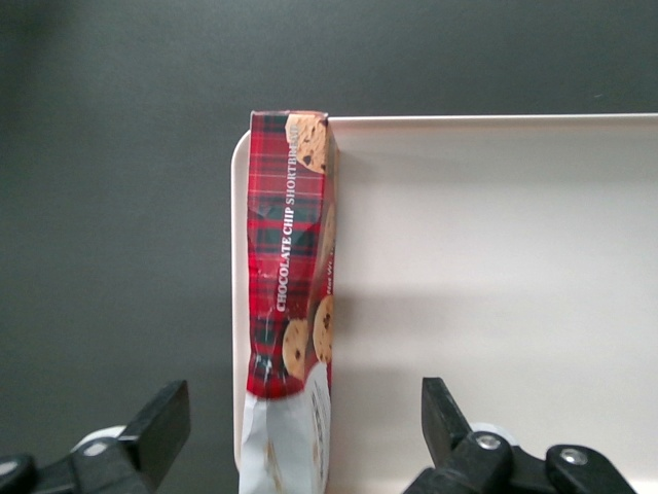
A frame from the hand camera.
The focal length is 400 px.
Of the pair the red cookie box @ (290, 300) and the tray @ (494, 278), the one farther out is the tray.
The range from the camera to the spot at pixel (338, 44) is 0.285 meters.
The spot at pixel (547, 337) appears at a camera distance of 0.277 meters.
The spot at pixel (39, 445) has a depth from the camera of 0.290 meters.
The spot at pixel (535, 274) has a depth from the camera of 0.278 meters.
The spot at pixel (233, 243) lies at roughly 0.283 meters from the camera.
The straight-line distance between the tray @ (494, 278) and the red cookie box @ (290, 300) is 0.157 meters.
